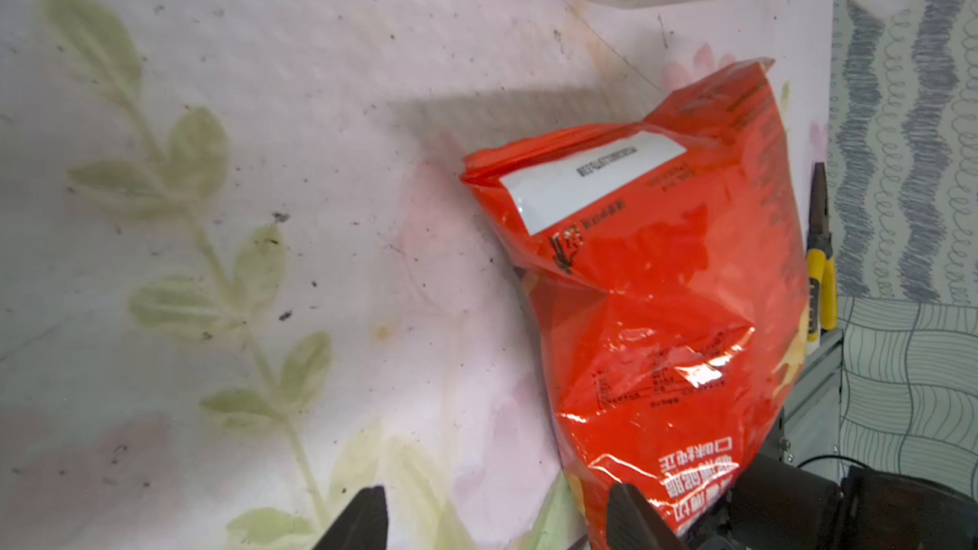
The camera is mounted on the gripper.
How far apart are the fingertips and the red bag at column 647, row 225, in millimetres?
90 millimetres
